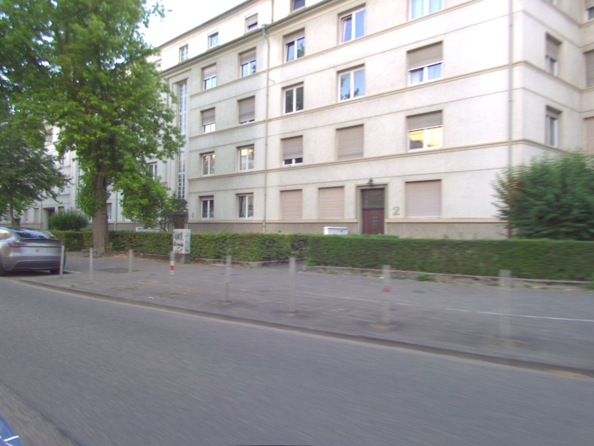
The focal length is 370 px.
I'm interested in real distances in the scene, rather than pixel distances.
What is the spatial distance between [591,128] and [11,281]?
77.6ft

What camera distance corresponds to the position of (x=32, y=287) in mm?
9274

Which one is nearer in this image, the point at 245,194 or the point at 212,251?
the point at 212,251

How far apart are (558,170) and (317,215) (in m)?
11.5

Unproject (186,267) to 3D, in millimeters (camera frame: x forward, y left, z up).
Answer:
(13742, 4158, -1642)

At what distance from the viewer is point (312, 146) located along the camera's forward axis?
20.5m

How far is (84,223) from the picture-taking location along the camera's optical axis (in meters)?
30.7

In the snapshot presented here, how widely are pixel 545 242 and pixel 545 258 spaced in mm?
378

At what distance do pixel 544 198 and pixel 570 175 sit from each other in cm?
100

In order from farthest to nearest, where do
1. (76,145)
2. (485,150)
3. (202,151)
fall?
(202,151)
(76,145)
(485,150)

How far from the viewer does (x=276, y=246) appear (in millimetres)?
14023

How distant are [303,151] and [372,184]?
459cm

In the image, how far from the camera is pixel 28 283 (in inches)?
383

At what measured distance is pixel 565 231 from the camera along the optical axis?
1064 cm

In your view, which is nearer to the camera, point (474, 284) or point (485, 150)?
point (474, 284)

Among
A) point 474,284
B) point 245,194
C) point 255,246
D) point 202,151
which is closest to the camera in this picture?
point 474,284

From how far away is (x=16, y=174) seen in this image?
75.3 feet

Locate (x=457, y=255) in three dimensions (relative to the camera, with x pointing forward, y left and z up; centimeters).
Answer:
(1008, -424, -84)

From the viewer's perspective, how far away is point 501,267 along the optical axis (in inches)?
388

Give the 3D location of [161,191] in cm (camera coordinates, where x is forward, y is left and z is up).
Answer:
(1837, 687, 154)

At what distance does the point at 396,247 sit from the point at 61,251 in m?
10.9

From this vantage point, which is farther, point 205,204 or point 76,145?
point 205,204

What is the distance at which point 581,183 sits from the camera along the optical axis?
9908mm
